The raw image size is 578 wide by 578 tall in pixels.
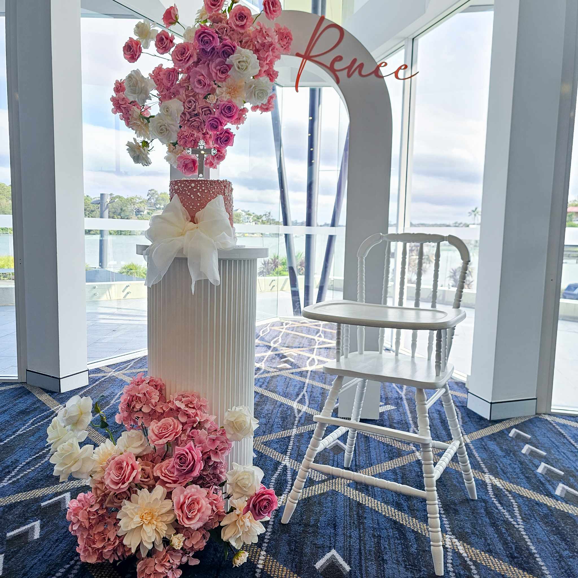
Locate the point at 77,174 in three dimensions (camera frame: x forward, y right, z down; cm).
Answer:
(258, -128, -69)

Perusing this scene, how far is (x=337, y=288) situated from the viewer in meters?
5.04

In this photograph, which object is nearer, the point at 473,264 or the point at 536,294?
the point at 536,294

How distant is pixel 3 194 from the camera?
2635mm

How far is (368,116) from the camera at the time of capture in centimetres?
216

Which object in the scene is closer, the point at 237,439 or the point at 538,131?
the point at 237,439

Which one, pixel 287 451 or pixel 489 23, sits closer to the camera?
pixel 287 451

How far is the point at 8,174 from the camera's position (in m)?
2.63

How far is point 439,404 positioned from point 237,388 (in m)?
1.62

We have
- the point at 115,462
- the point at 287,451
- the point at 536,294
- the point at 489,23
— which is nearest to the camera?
the point at 115,462

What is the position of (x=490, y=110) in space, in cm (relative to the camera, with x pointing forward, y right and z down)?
(239, 113, -100)

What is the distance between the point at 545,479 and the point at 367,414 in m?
0.84

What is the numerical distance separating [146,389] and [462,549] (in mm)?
1149

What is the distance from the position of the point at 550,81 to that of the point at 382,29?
1.74m

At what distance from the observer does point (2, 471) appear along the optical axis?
1.75 meters

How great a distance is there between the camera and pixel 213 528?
1.30 meters

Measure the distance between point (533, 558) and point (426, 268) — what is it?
8.07 ft

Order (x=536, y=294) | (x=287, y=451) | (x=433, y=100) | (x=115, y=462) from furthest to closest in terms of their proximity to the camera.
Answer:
(x=433, y=100) > (x=536, y=294) > (x=287, y=451) > (x=115, y=462)

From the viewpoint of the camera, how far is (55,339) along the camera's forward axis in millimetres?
2541

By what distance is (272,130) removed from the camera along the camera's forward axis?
4.71m

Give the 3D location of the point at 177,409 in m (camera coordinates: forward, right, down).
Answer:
(1.33, -0.35, 0.38)

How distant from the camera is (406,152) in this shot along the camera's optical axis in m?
3.78

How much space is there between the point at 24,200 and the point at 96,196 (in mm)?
508
